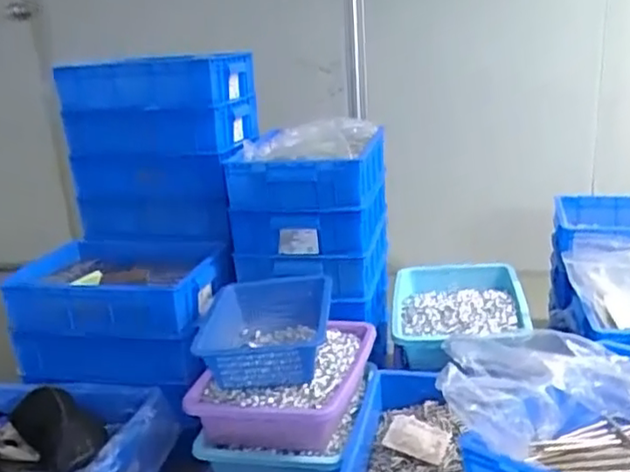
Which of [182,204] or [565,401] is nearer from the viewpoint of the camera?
[565,401]

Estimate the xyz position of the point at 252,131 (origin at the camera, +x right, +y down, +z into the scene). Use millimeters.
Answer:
(-156, -259, 1627)

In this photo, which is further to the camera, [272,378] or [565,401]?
[272,378]

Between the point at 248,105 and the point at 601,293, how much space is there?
2.986ft

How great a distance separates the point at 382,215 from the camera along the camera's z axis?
5.111ft

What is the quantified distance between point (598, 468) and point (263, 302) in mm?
714

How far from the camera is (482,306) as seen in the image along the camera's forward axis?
1425 mm

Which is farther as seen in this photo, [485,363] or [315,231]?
[315,231]

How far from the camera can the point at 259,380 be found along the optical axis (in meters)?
1.13

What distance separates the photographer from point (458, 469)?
1120 millimetres

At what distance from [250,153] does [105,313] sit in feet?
1.56

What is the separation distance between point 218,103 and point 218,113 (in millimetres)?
28

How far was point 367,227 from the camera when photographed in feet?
4.45

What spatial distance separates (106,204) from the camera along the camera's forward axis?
5.148 ft

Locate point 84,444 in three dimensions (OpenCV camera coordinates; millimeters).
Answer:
(-384, 347, 1075)

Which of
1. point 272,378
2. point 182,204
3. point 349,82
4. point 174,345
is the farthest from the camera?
point 349,82

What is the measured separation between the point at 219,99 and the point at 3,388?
80.6cm

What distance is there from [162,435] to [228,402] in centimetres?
22.5

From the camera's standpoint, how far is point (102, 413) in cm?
126.2

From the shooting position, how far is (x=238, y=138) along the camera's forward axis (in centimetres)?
161.2

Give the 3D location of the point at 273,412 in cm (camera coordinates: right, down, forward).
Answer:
(-7.0, 30.0, 109.8)

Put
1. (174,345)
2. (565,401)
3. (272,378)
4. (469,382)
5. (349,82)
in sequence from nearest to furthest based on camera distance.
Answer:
(469,382) < (565,401) < (272,378) < (174,345) < (349,82)

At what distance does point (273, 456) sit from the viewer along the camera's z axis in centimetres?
111.5
